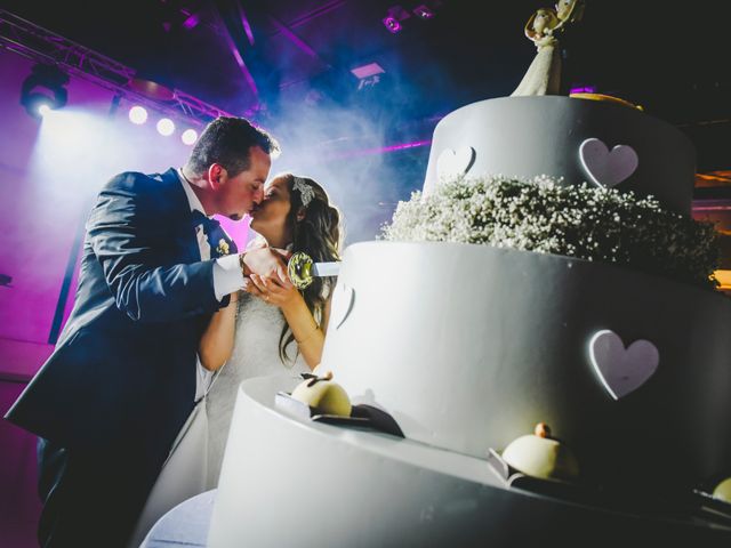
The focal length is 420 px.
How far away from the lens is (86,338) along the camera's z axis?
1.99 metres

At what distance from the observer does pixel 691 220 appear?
1.50m

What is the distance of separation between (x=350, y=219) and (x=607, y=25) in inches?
251

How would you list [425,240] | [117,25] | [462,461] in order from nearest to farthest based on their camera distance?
[462,461], [425,240], [117,25]

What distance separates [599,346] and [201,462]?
2.47 meters

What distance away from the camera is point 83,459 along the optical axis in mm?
1954

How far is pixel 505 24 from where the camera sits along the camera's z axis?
4.70 metres

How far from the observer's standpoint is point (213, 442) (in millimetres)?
2830

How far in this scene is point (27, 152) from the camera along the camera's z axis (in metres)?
7.89

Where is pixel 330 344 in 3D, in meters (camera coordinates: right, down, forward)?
(-0.13, 0.27, 1.62)

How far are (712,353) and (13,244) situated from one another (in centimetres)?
992

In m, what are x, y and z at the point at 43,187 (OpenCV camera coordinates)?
(-6.16, -1.65, 8.11)

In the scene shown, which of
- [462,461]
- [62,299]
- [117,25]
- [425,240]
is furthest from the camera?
[62,299]

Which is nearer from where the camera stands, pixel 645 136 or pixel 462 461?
pixel 462 461

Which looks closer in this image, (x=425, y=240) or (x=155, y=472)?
(x=425, y=240)

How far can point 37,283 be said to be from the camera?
800 cm

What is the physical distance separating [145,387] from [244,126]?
5.44ft

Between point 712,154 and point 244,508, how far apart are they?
582 centimetres

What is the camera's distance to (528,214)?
53.9 inches

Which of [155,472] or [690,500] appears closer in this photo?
[690,500]

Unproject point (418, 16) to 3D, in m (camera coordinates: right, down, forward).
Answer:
(0.62, -3.00, 4.93)

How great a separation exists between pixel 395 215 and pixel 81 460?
5.97 ft

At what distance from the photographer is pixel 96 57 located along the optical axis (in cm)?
697
